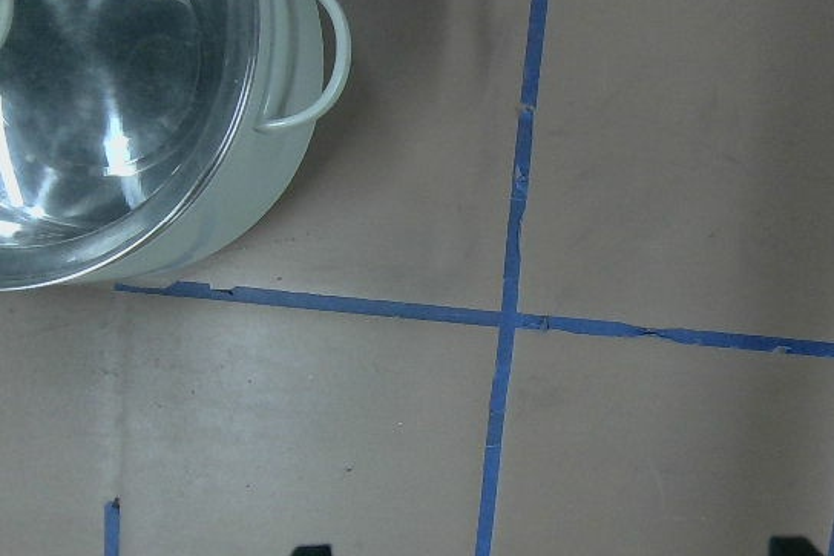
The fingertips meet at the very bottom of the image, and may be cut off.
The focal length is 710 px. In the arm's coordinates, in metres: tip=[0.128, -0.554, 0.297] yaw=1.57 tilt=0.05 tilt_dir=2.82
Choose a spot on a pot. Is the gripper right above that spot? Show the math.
Pot: at (164, 95)
Going straight down, the gripper lands at: (507, 358)
Offset right in the image ~ -0.185 m
Offset up in the image ~ 0.158 m
Image right, in the arm's axes = (cos(yaw), sin(yaw)) = (cos(1.57), sin(1.57)) = (0.001, 1.000)
Image up, in the arm's axes = (-sin(yaw), cos(yaw)) = (-1.000, 0.001)
Move = offset right * image right + offset up * image up = -0.185 * (0.001, 1.000) + 0.158 * (-1.000, 0.001) = (-0.158, -0.185) m
Goal = tip + move = (0.128, -0.554) + (-0.158, -0.185) = (-0.030, -0.739) m
Distance to move = sqrt((-0.158)**2 + (-0.185)**2) = 0.243 m
Lined up (within 0.02 m)? 0.243 >= 0.02, so no
